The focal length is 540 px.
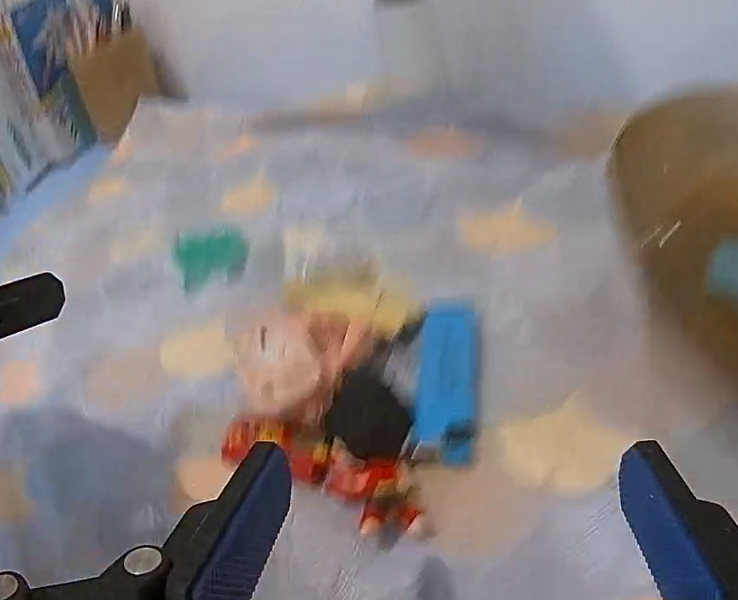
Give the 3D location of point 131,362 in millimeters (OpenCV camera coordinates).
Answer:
(-137, 34, 285)

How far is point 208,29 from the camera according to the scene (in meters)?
0.518

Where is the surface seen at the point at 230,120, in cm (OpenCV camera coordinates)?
(-13.0, -16.2, 46.4)

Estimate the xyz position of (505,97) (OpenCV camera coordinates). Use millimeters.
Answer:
(93, -144, 352)

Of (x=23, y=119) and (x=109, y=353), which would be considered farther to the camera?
(x=23, y=119)

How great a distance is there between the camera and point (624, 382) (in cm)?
20.9

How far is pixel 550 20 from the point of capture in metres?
0.370

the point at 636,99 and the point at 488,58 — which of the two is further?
the point at 488,58

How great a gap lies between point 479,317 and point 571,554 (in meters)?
0.125

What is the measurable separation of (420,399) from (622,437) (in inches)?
3.29

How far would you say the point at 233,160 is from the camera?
1.396ft

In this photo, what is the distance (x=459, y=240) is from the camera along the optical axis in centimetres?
30.4

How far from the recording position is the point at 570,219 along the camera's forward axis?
0.973 feet

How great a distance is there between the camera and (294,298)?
28.6cm

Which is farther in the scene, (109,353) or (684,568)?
(109,353)

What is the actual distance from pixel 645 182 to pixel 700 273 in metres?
0.052

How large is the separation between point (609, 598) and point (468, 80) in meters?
0.414

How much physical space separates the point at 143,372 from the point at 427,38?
28.9 centimetres

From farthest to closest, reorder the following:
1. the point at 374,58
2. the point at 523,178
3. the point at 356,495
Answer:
the point at 374,58
the point at 523,178
the point at 356,495

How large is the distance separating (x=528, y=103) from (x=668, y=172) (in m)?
0.139

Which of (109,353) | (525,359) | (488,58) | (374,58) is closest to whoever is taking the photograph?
(525,359)

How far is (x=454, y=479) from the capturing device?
198 mm

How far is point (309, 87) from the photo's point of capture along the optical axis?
517 millimetres
